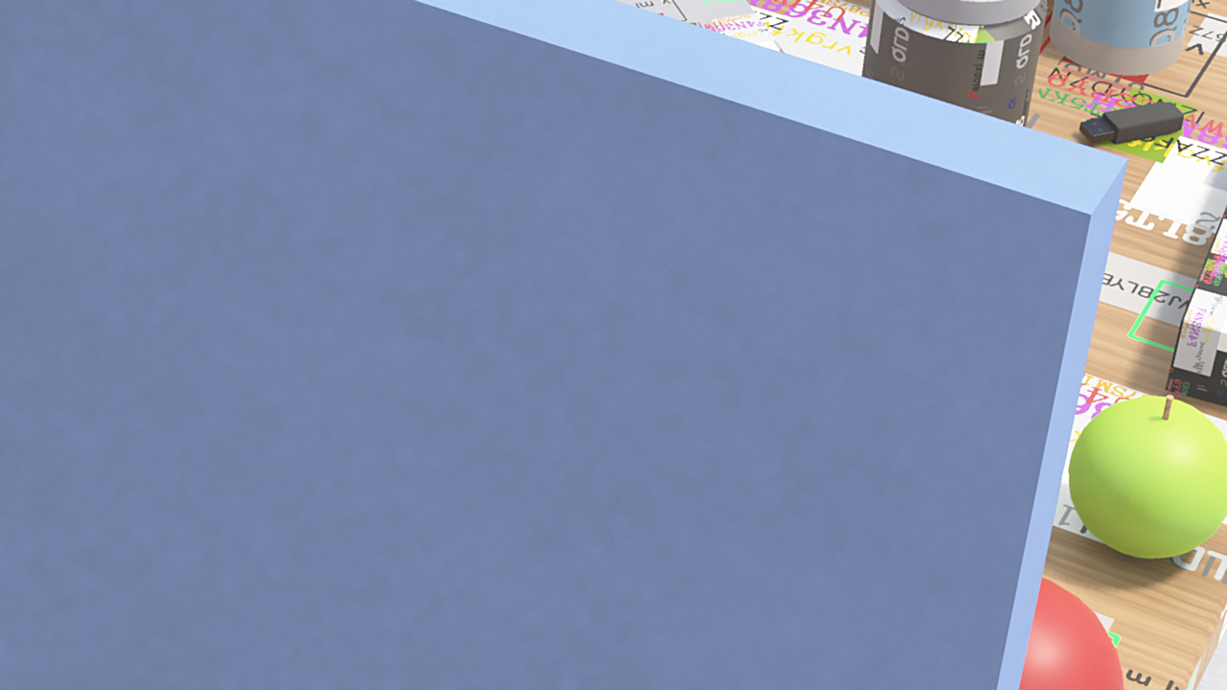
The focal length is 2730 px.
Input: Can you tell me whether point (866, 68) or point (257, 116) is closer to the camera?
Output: point (257, 116)
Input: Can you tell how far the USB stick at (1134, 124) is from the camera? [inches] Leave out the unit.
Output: 49.0
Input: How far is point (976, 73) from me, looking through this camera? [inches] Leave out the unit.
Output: 45.6
